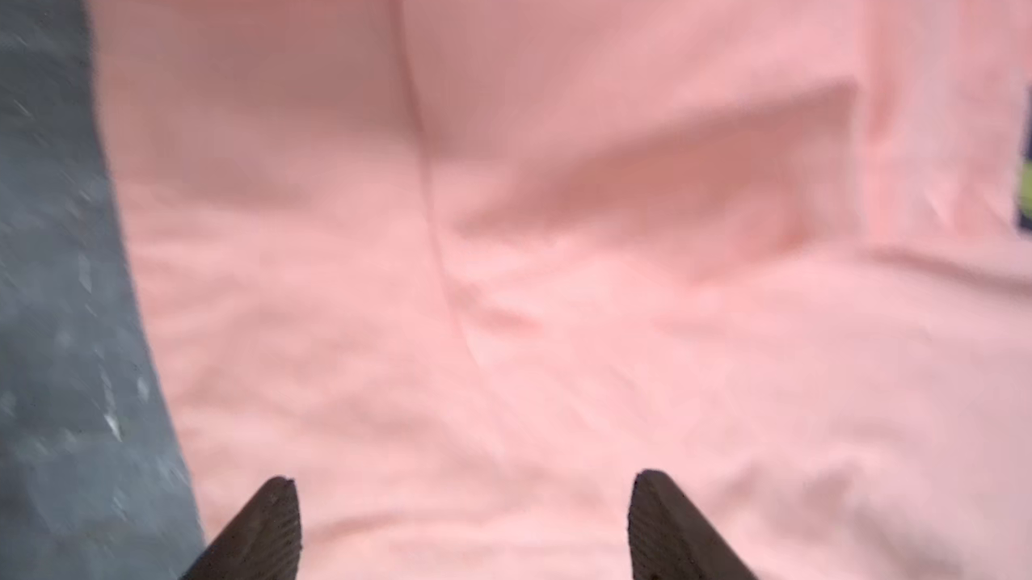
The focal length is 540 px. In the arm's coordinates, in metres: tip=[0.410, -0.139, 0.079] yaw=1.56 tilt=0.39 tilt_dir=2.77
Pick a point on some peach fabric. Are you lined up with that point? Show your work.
Peach fabric: at (576, 72)
Spot straight below the gripper: (427, 370)
Offset right in the image ≈ 0.043 m
Offset up in the image ≈ 0.080 m
Image right, in the arm's axes = (cos(yaw), sin(yaw)) = (cos(1.56), sin(1.56)) = (0.011, 1.000)
Image up, in the arm's axes = (-sin(yaw), cos(yaw)) = (-1.000, 0.011)
Move = offset right × image right + offset up × image up = 0.043 × (0.011, 1.000) + 0.080 × (-1.000, 0.011) = (-0.080, 0.044) m
Target = tip + move = (0.410, -0.139) + (-0.080, 0.044) = (0.330, -0.095) m
Length of the move = √((-0.080)² + 0.044²) = 0.091 m
Lined up (within 0.02 m)? 0.091 ≥ 0.02, so no
